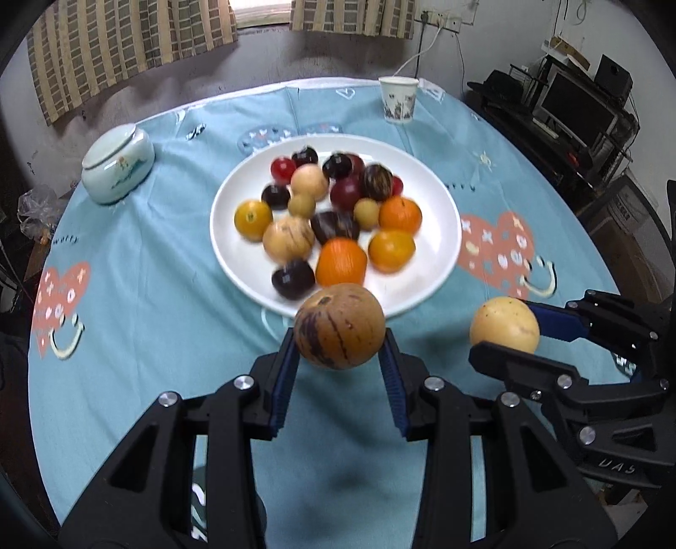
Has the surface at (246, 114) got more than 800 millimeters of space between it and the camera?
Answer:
No.
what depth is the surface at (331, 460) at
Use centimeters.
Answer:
Somewhere near 15.6 centimeters.
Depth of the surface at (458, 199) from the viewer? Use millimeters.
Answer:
About 309 millimeters.
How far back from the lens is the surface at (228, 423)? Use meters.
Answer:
Looks like 0.058 meters.
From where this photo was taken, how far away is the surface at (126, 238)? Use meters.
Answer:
0.243 meters.
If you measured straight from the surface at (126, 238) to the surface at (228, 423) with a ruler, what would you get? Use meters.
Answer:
Around 0.310 meters, point to point.
